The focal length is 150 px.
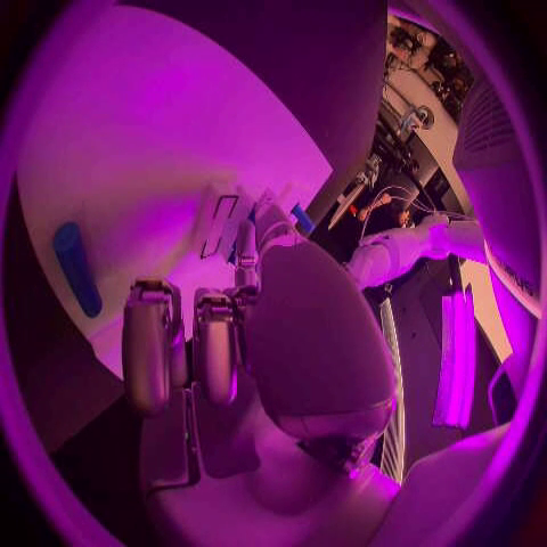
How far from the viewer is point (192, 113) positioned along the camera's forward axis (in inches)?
2.22

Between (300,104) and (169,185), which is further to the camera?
(300,104)

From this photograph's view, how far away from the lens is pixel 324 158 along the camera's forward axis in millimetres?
216

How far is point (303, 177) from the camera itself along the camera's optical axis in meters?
0.21

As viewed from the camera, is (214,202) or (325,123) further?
(325,123)

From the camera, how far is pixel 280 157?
0.14 m

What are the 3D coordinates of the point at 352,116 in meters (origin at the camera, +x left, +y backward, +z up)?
(-0.132, -0.177, 0.200)

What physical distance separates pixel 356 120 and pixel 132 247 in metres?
0.33

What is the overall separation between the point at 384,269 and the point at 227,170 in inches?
16.19

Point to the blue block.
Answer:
[76, 267]

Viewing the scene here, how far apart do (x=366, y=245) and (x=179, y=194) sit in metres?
0.42

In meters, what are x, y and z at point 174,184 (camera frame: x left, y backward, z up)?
(0.058, -0.078, 0.044)

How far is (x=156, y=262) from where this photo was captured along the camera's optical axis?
10.6cm

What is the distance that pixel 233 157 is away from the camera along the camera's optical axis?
0.10 m

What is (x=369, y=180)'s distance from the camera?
1182 mm

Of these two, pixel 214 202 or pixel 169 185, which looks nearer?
pixel 169 185

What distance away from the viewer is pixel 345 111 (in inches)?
6.01

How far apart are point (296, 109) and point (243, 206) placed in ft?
0.28
